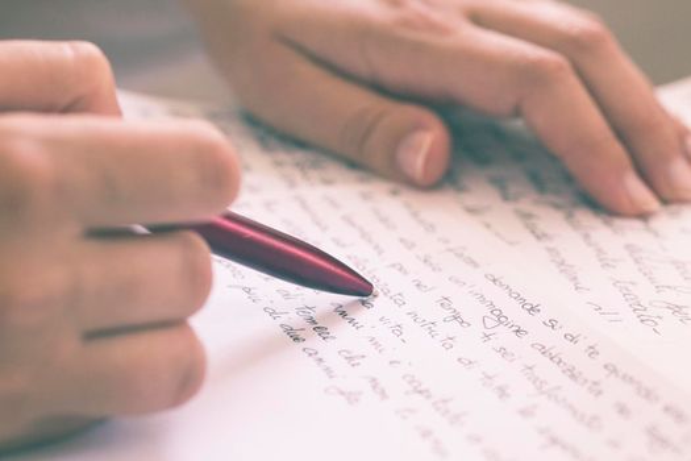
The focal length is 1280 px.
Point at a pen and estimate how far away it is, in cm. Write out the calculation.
Pixel: (281, 256)
Edges: (191, 225), (371, 291)
Apparent size = √((371 − 191)² + (291 − 225)²) = 192 px
Real size ≈ 4.2 cm
Distance from the camera = focal length × real size ÷ apparent size = 1280 × 4.2 ÷ 192 = 28.0 cm
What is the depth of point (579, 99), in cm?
34.7
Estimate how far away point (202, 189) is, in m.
0.24
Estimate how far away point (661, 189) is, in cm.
34.6
